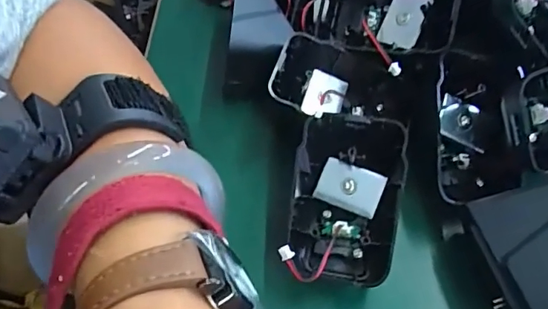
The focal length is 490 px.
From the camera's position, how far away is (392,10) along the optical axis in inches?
9.87

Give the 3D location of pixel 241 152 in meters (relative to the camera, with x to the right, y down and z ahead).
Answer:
(-0.017, -0.001, 0.251)

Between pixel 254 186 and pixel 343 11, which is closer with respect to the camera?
pixel 254 186

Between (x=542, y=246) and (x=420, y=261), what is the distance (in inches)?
2.16

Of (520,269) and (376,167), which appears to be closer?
(520,269)

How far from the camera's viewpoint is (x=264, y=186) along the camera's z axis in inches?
9.14

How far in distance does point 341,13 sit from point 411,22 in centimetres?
4.0

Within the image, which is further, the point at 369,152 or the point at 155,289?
the point at 369,152

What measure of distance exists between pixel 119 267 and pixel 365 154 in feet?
0.400

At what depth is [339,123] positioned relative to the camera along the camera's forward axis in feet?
0.699

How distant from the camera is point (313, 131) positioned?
0.706 feet

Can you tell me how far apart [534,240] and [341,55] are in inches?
4.75

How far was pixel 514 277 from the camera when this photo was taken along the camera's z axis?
0.580 ft

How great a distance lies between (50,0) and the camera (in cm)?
22.2

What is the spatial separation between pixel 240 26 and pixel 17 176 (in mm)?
129

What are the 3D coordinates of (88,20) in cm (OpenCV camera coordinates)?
(-8.5, -6.1, 22.6)

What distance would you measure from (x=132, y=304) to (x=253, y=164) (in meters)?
0.135

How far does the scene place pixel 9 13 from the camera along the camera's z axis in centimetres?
20.0

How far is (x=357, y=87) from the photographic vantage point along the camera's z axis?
0.247 meters

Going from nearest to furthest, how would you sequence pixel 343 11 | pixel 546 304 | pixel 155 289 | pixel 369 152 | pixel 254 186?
pixel 155 289 → pixel 546 304 → pixel 369 152 → pixel 254 186 → pixel 343 11

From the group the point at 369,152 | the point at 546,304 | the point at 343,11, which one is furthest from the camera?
the point at 343,11

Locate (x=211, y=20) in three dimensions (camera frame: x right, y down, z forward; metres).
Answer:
(-0.040, -0.086, 0.316)

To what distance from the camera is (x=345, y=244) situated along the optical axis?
0.701 feet
